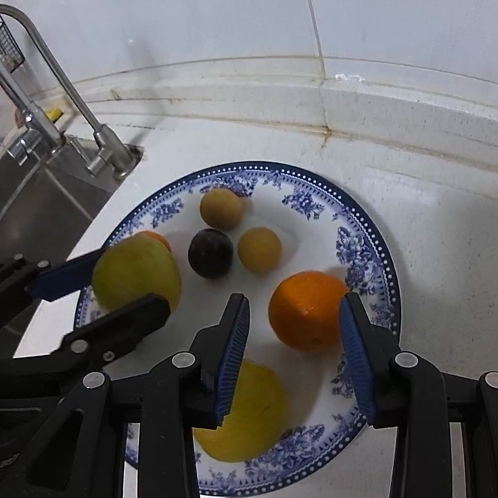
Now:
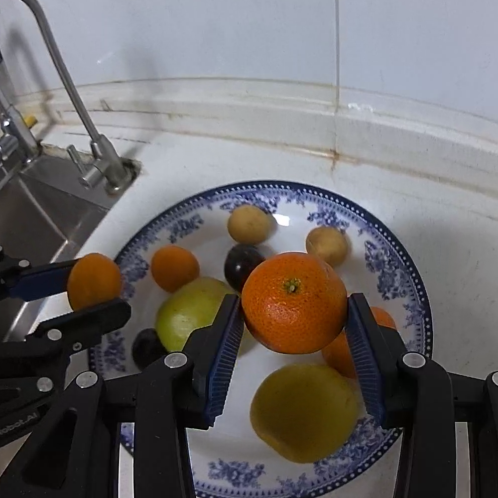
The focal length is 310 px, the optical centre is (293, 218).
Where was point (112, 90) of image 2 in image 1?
[120, 80]
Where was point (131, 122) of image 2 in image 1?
[139, 109]
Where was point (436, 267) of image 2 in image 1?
[424, 260]
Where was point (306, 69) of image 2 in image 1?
[286, 41]
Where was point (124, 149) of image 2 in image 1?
[132, 136]
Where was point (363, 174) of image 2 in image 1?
[355, 151]
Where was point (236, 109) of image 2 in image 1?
[226, 90]
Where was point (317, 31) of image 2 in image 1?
[288, 0]
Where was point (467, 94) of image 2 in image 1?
[465, 54]
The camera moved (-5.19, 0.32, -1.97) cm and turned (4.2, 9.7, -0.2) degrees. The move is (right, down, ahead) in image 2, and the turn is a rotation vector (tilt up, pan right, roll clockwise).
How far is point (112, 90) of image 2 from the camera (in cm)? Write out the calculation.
In image 1: (120, 80)
Lens distortion: too large to triangulate
Depth by eye ~ 32.4 cm
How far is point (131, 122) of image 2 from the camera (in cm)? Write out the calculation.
In image 1: (139, 109)
Lens distortion: too large to triangulate
Depth by eye ~ 34.1 cm
